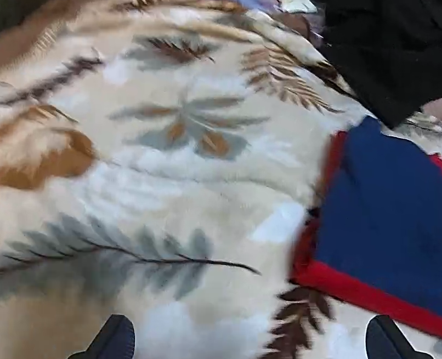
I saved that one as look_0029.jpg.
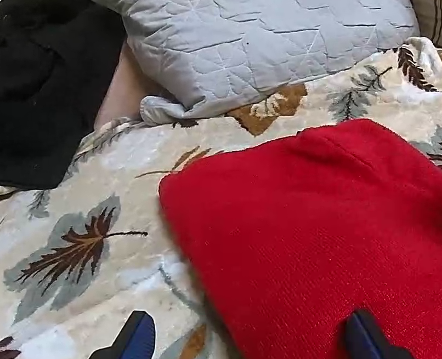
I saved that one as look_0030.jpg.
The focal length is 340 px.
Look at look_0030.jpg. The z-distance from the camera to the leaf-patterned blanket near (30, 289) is 260 mm.
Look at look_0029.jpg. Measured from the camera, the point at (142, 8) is 529 mm away.
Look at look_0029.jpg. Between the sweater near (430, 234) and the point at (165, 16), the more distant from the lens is the point at (165, 16).
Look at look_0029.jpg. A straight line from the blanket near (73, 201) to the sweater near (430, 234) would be 316 mm long.
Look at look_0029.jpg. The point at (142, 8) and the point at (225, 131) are 346 mm apart.
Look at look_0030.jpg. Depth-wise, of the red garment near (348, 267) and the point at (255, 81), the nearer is the red garment near (348, 267).
